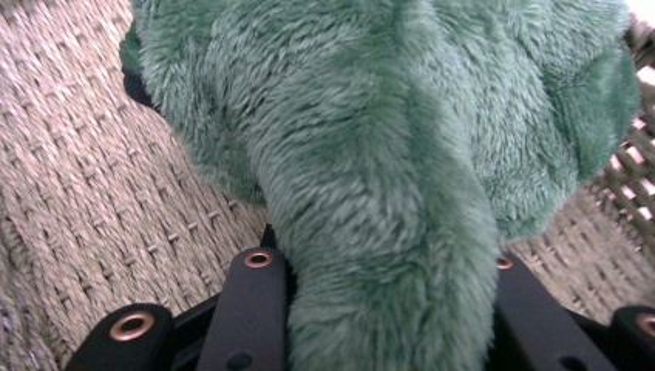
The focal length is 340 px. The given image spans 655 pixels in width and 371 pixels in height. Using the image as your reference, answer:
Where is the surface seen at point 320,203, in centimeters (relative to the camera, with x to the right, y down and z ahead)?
(-0.1, 0.4, 6.7)

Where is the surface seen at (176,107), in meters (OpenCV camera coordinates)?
(-0.037, -0.019, 0.081)

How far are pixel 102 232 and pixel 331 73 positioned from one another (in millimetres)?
147

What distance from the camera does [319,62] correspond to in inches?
2.83

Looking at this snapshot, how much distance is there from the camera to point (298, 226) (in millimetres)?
70

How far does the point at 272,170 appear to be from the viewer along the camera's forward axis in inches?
2.89

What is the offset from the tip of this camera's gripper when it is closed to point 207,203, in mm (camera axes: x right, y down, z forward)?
(-69, 1, 52)

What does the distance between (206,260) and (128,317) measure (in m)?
0.097

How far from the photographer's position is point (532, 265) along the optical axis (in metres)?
0.163

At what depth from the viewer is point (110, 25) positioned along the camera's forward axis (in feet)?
0.613

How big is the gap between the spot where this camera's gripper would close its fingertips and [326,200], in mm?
48

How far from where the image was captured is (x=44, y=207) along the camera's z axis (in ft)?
0.527

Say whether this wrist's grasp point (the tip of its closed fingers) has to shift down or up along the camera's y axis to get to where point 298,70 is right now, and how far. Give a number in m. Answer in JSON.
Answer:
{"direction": "up", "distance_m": 0.033}

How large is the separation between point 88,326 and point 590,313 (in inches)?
9.17

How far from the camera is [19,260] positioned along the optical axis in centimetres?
15.4

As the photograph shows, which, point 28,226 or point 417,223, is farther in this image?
point 28,226

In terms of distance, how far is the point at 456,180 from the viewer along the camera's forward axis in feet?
0.216

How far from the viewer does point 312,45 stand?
72mm

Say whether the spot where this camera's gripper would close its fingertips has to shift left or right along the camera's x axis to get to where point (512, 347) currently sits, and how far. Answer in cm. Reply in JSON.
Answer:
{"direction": "right", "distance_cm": 2.2}

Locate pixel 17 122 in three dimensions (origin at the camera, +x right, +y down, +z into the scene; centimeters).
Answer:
(-15.9, -3.2, 17.0)

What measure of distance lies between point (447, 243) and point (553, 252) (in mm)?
140

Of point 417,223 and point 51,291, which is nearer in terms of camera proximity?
point 417,223

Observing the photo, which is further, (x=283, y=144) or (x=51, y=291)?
(x=51, y=291)

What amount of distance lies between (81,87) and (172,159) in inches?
2.61
